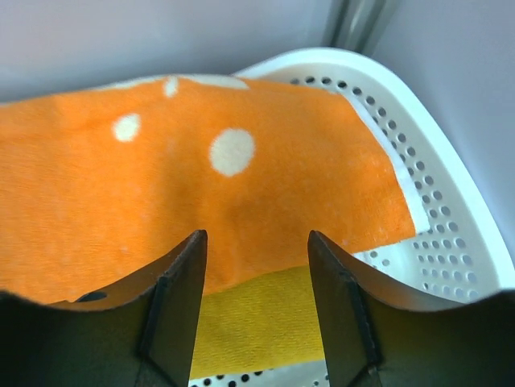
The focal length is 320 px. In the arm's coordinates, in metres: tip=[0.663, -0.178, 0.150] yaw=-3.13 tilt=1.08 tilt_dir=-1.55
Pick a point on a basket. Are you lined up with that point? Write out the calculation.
Basket: pixel (459, 261)
Where the gripper would land if lowered vertically: (258, 241)
Gap right in the image ≈ 0.136 m
Gap up in the image ≈ -0.013 m
Image right, in the arm's axes = (cos(yaw), sin(yaw)) = (cos(-3.13), sin(-3.13)) = (-1.000, -0.012)
Image up, in the arm's axes = (-sin(yaw), cos(yaw)) = (0.012, -1.000)
Move = gap right × image right + gap up × image up = 0.136 × (-1.000, -0.012) + (-0.013) × (0.012, -1.000) = (-0.136, 0.011) m
Target = tip + move = (0.663, -0.178) + (-0.136, 0.011) = (0.527, -0.167) m
Length of the move = √((-0.136)² + 0.011²) = 0.136 m
Lined up (within 0.02 m)? 0.136 ≥ 0.02, so no
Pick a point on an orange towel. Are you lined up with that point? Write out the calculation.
Orange towel: pixel (113, 171)
Where the gripper would land if lowered vertically: (258, 241)
Gap right in the image ≈ -0.080 m
Gap up in the image ≈ 0.039 m
Image right, in the arm's axes = (cos(yaw), sin(yaw)) = (cos(-3.13), sin(-3.13)) = (-1.000, -0.012)
Image up, in the arm's axes = (-sin(yaw), cos(yaw)) = (0.012, -1.000)
Move = gap right × image right + gap up × image up = -0.080 × (-1.000, -0.012) + 0.039 × (0.012, -1.000) = (0.080, -0.038) m
Target = tip + move = (0.663, -0.178) + (0.080, -0.038) = (0.743, -0.216) m
Length of the move = √(0.080² + (-0.038)²) = 0.089 m
Lined up (within 0.02 m)? 0.089 ≥ 0.02, so no
